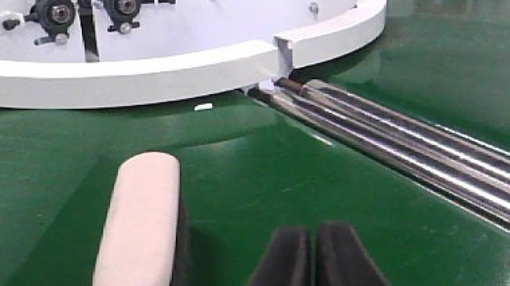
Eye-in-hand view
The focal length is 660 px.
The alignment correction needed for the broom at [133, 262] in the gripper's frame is 8 cm left and 11 cm down.
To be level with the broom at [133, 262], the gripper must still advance 17 cm.
